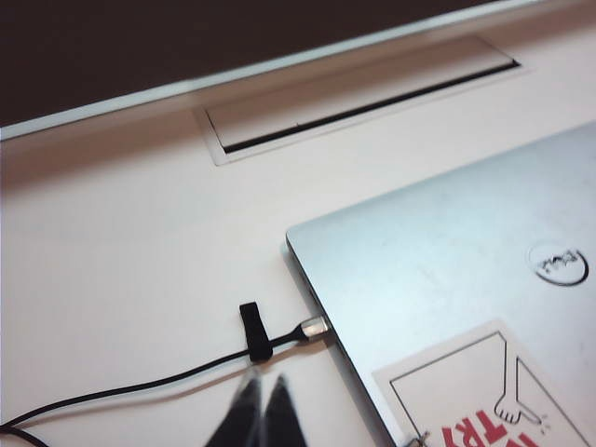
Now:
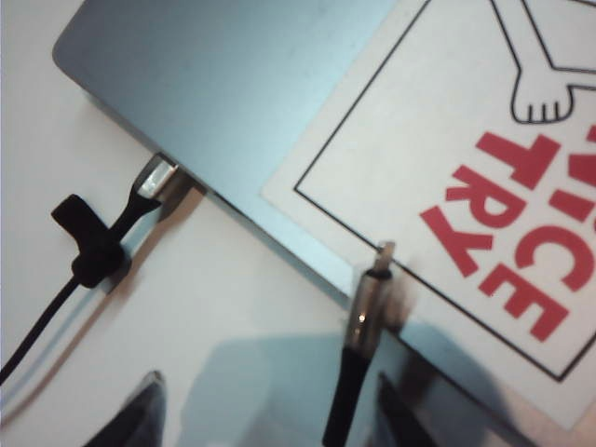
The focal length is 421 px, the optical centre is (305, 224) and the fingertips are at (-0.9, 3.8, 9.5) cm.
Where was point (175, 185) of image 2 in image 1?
[321, 336]
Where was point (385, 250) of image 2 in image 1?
[422, 437]
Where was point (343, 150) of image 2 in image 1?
[420, 378]
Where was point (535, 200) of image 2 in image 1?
out of view
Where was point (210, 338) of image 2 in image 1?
[301, 426]
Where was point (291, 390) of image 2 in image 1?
out of view
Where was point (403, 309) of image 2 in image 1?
out of view
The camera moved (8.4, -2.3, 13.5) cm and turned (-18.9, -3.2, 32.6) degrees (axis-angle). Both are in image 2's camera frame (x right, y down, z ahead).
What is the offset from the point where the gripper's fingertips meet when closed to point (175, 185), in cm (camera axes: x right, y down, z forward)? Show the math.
Same point in image 1: (321, 336)
Lens distortion: small
With the camera's turn undone = (321, 336) rotated by (18.9, 3.2, -32.6) degrees = (361, 170)
Parallax in x = 361 - 175 = 186 px
Pixels from centre = 361 - 305 = 56 px
Depth = (focal length * move right - pixels from centre * move ahead) / parallax = (421 * 8.4 - 56 * 13.5) / 186 = (3536.4 - 756) / 186 = 2780.4 / 186 = 14.9 cm
Right of the camera = (x - centre x) * depth / focal length = (175 - 305) * 14.9 / 421 = -4.6 cm
Down from the camera = (y - centre y) * depth / focal length = (185 - 224) * 14.9 / 421 = -1.4 cm
Offset = (right, down, depth) - fingertips = (-4.6, -1.4, 14.9) - (-0.9, 3.8, 9.5) = (-3.7, -5.2, 5.4) cm
Between the fingers? no
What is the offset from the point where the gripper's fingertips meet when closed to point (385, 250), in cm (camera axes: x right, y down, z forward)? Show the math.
Same point in image 1: (422, 437)
Lens distortion: small
With the camera's turn undone = (422, 437) rotated by (18.9, 3.2, -32.6) degrees = (492, 198)
Parallax in x = 492 - 385 = 107 px
Pixels from centre = 492 - 305 = 187 px
Depth = (focal length * move right - pixels from centre * move ahead) / parallax = (421 * 8.4 - 187 * 13.5) / 107 = (3536.4 - 2524.5) / 107 = 1011.9 / 107 = 9.5 cm
Right of the camera = (x - centre x) * depth / focal length = (385 - 305) * 9.5 / 421 = 1.8 cm
Down from the camera = (y - centre y) * depth / focal length = (250 - 224) * 9.5 / 421 = 0.6 cm
Offset = (right, down, depth) - fingertips = (1.8, 0.6, 9.5) - (-0.9, 3.8, 9.5) = (2.7, -3.2, 0.0) cm
Between the fingers? no
